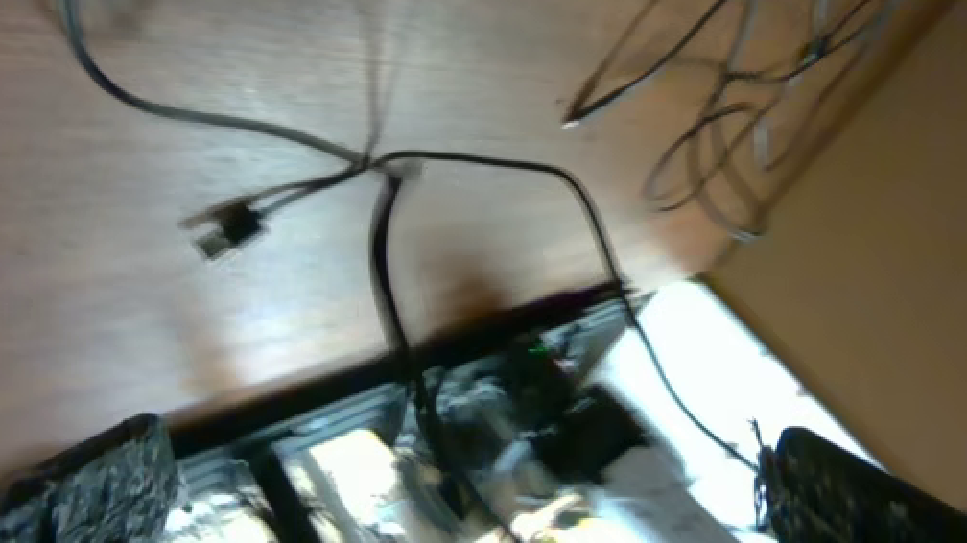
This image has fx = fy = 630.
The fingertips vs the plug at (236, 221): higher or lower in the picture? In the picture, the fingertips appear lower than the plug at (236, 221).
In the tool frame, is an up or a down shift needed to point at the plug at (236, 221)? The gripper should go down.
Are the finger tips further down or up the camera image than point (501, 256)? The finger tips are further down in the camera image.
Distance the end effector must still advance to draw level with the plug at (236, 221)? 18.4 centimeters in the pointing direction.
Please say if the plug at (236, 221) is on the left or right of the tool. Left, no doubt.
